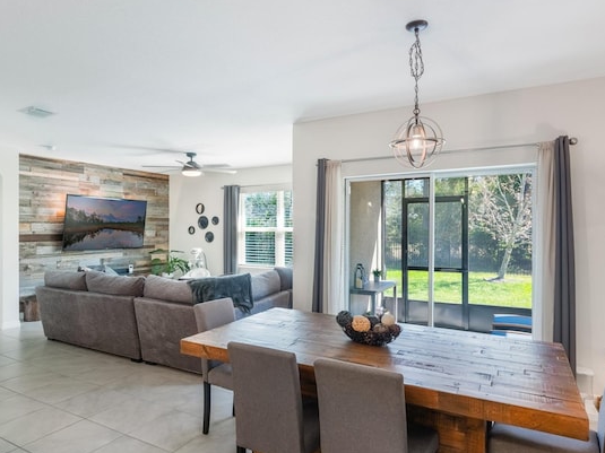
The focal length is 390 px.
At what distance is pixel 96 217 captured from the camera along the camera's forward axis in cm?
699

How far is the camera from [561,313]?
323 centimetres

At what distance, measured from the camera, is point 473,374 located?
6.41 ft

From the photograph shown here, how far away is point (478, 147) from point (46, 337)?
5803mm

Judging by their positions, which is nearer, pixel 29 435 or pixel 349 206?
pixel 29 435

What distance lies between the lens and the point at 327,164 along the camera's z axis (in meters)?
4.31

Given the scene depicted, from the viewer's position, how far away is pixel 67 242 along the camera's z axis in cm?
653

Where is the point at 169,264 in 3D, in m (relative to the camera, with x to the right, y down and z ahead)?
(-2.85, 0.82, 8.11)

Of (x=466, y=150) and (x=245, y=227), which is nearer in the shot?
(x=466, y=150)

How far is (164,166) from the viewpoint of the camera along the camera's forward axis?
738cm

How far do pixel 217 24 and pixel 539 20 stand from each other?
1.89 metres

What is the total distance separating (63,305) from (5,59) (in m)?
3.17

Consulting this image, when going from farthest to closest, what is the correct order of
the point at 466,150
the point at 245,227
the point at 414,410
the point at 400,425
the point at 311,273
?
1. the point at 245,227
2. the point at 311,273
3. the point at 466,150
4. the point at 414,410
5. the point at 400,425

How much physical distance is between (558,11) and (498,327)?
2885mm

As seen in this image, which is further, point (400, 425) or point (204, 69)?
point (204, 69)

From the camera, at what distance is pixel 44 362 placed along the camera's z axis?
424 centimetres

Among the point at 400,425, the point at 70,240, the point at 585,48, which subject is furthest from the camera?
the point at 70,240

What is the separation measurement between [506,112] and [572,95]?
0.49m

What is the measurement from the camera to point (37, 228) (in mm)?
6214

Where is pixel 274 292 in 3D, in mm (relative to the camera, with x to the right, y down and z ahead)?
(-373, 854, 5017)

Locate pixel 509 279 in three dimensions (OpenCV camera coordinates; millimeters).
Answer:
(2036, 524, 3892)

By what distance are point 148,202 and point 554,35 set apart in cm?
757

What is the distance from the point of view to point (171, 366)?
13.4 feet
